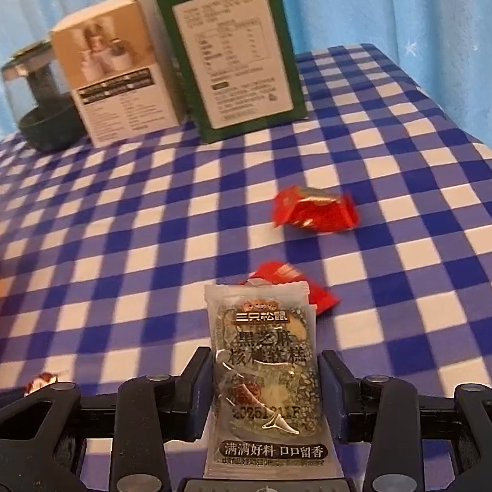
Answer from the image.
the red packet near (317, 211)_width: 0.031m
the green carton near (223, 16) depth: 0.398m
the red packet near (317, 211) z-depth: 0.336m
